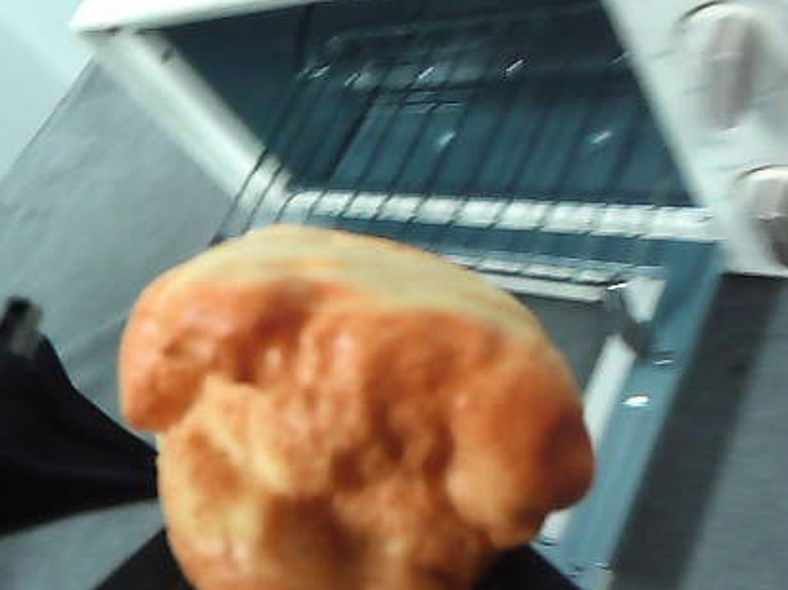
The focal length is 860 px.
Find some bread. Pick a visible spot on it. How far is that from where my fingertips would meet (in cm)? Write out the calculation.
Where the fingertips would meet: at (337, 501), depth ≈ 12.3 cm
Bread: at (353, 451), depth ≈ 8.0 cm
Forward = object depth - fingertip depth = 8.0 - 12.3 = -4.3 cm
Right of the fingertips ≈ 0.1 cm
Down from the fingertips ≈ -1.5 cm
Total distance = √(forward² + right² + down²) = √((-4.3)² + 0.1² + (-1.5)²) = 4.6 cm
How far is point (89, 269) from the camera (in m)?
0.720
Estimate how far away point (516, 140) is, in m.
0.490
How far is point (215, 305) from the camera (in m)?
0.083
